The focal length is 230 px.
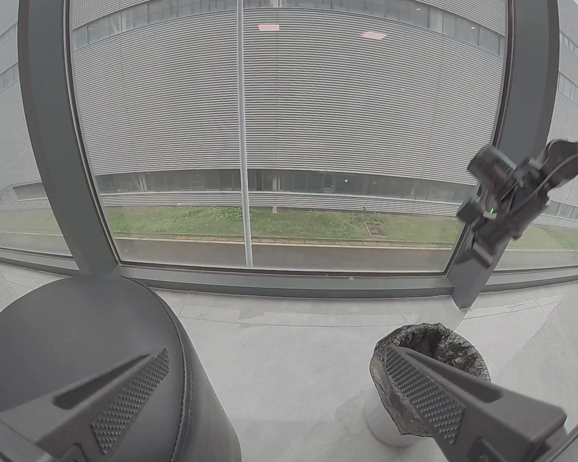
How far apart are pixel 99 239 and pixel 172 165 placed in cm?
43.7

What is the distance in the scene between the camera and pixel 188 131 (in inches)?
24.36

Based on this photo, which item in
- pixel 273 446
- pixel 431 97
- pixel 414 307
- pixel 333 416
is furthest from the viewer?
pixel 414 307

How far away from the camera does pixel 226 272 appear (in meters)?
0.851

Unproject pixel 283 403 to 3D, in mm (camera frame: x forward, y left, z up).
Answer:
(498, 8, -433)

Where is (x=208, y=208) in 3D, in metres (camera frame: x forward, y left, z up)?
(0.745, 0.269, 0.075)

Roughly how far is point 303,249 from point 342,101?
494mm

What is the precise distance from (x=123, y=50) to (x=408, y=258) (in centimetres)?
120.7

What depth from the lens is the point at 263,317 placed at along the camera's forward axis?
73.3 centimetres

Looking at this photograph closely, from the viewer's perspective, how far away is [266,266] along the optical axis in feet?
2.813

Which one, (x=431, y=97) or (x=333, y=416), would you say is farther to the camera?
(x=431, y=97)

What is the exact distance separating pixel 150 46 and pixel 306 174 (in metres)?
0.608

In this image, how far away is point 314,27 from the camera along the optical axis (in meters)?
0.488

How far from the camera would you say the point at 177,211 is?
29.41 inches

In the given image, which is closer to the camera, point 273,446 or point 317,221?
point 273,446

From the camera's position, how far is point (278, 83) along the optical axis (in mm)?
564

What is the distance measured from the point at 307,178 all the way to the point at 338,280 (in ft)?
1.286

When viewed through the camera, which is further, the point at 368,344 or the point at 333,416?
the point at 368,344

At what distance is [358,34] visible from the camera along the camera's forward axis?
19.44 inches

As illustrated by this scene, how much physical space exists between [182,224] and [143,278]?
10.94 inches

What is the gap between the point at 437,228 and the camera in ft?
2.587

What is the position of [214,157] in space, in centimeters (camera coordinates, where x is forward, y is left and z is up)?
(66.1, 22.1, 22.4)

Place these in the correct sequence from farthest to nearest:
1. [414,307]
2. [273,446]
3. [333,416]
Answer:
[414,307] > [333,416] > [273,446]
